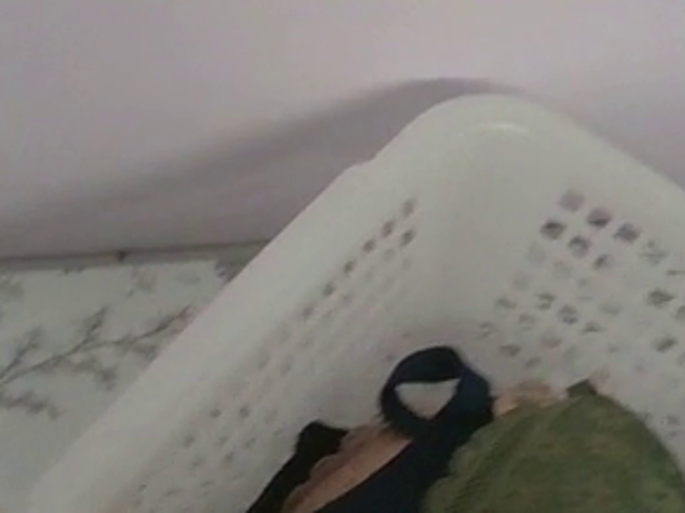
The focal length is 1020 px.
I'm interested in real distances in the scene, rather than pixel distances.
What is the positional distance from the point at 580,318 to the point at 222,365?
0.145 metres

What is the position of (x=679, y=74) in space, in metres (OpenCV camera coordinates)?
(0.121, -0.065, 0.374)

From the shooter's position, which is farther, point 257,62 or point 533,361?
point 533,361

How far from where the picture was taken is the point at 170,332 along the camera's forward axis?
15.39 inches

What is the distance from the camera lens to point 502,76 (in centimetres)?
35.9

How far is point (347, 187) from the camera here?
310 millimetres

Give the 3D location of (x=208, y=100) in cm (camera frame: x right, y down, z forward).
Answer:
(-4.5, -5.2, 34.3)

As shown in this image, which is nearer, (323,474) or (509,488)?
(509,488)

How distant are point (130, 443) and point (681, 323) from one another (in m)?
0.188

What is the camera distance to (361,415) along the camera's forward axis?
1.159 ft

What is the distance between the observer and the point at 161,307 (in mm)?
397

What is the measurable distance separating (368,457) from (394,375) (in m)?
0.029

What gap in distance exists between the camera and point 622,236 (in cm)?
33.7

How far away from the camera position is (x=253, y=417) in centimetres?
30.3

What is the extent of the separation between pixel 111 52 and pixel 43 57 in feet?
0.068

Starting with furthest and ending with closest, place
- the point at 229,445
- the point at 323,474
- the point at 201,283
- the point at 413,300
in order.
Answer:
the point at 201,283 > the point at 413,300 > the point at 323,474 > the point at 229,445

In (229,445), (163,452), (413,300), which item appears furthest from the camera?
(413,300)

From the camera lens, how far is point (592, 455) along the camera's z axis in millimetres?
284

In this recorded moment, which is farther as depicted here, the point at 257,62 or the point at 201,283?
the point at 201,283

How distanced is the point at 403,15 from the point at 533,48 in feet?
0.168

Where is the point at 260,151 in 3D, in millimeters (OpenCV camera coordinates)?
(-30, -38, 374)

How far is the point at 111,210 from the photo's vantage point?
390 millimetres

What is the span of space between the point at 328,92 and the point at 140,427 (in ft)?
0.467
